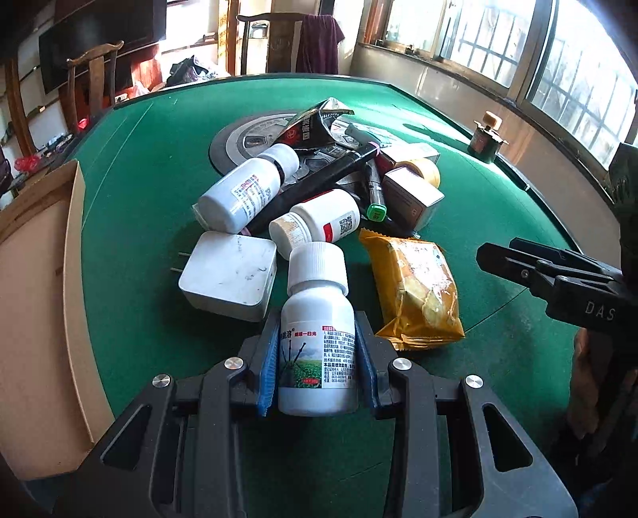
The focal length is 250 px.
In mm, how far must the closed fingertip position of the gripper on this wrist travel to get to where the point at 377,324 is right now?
43

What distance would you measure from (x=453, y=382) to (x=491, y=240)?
21.1 cm

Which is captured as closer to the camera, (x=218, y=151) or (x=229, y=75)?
(x=218, y=151)

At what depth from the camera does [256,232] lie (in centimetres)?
17.1

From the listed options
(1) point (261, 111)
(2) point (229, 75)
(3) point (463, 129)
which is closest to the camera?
(1) point (261, 111)

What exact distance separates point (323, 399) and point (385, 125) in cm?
40.3

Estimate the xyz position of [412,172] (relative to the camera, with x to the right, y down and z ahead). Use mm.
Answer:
(87, -80, 201)

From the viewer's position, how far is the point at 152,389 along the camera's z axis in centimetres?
5.7

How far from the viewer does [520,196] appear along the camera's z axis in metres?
0.302

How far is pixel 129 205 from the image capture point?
0.185 m

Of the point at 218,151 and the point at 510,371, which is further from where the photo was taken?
the point at 218,151

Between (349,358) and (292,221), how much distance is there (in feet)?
0.295

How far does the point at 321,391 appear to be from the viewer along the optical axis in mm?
84

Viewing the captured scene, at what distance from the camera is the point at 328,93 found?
0.439m

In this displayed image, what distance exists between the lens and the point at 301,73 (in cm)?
53.2

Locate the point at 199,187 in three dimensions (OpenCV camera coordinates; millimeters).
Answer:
(-109, -69, 207)

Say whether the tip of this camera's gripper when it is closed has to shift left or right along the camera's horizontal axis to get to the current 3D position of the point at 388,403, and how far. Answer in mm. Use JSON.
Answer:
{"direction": "right", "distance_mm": 22}

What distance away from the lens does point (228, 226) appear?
144 mm

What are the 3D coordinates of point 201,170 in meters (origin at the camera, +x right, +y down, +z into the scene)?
(-0.118, -0.094, 0.223)

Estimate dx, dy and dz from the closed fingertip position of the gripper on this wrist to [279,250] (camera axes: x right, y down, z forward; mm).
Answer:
(-23, -41, 27)

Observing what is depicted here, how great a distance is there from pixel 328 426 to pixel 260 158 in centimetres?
17.5

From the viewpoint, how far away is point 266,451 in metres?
0.097

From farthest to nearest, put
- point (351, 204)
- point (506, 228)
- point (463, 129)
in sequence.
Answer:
1. point (463, 129)
2. point (506, 228)
3. point (351, 204)

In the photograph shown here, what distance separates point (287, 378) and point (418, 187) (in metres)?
0.175

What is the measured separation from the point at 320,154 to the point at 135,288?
0.225 metres

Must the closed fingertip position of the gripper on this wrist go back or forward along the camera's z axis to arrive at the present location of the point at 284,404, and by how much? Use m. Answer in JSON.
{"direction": "back", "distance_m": 0.045}
